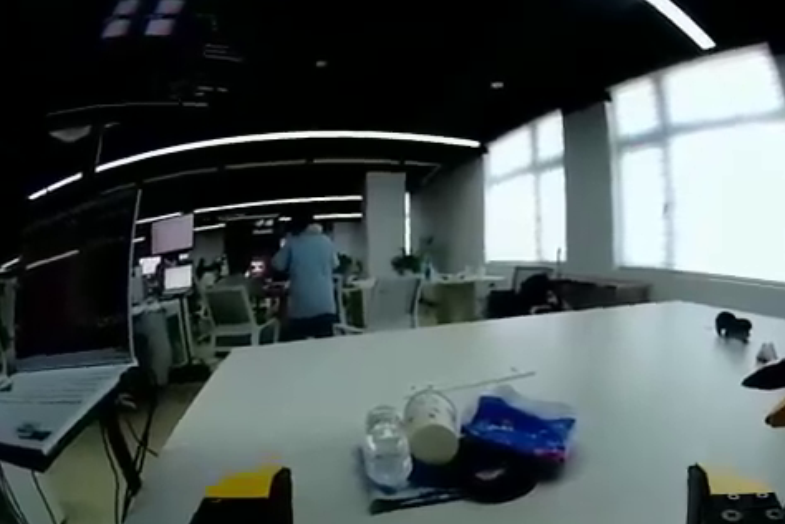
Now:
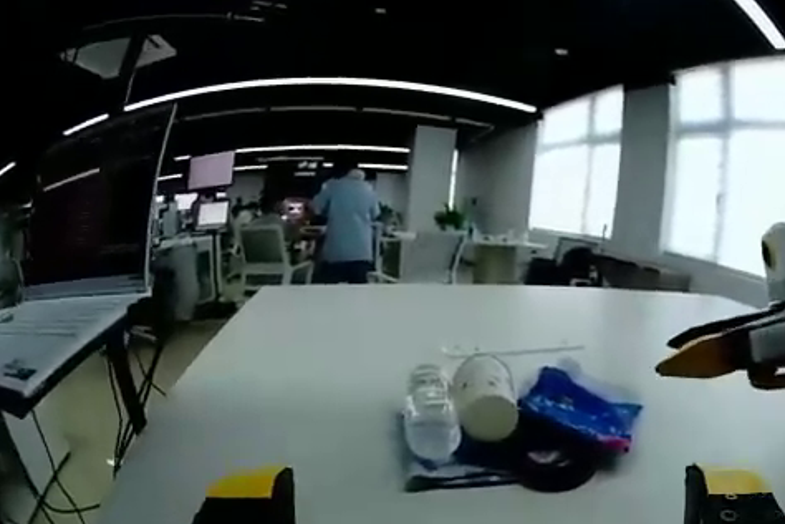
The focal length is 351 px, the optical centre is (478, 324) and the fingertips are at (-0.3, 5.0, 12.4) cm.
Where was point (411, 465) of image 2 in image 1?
[372, 491]
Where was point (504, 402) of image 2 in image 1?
[444, 430]
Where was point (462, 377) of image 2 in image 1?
[409, 412]
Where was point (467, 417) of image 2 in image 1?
[415, 446]
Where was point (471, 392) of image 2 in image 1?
[415, 424]
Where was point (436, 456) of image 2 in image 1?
[393, 482]
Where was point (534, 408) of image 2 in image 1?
[475, 433]
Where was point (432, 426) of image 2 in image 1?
[388, 457]
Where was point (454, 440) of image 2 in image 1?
[407, 467]
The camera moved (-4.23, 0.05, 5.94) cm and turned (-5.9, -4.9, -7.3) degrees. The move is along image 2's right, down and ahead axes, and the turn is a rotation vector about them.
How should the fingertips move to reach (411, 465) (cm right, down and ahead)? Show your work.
Same point in image 1: (372, 491)
Lens distortion: too large to triangulate
Depth by eye ≈ 30.5 cm
Right of the camera ≈ -6.2 cm
Down from the camera ≈ 13.1 cm
Offset = (right, down, depth) - fingertips = (-6.2, 13.1, 30.5) - (-0.3, 5.0, 12.4) = (-5.9, 8.1, 18.1) cm
Would the fingertips close on that exact spot? no
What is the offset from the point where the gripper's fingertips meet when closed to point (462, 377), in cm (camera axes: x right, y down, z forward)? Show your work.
Same point in image 1: (409, 412)
Lens distortion: too large to triangulate
Depth by eye ≈ 35.5 cm
Right of the camera = (x - centre x) * depth / focal length = (462 - 478) * 35.5 / 351 = -1.6 cm
Down from the camera = (y - centre y) * depth / focal length = (377 - 324) * 35.5 / 351 = 5.4 cm
Offset = (right, down, depth) - fingertips = (-1.6, 5.4, 35.5) - (-0.3, 5.0, 12.4) = (-1.3, 0.4, 23.1) cm
Would the fingertips close on that exact spot? no
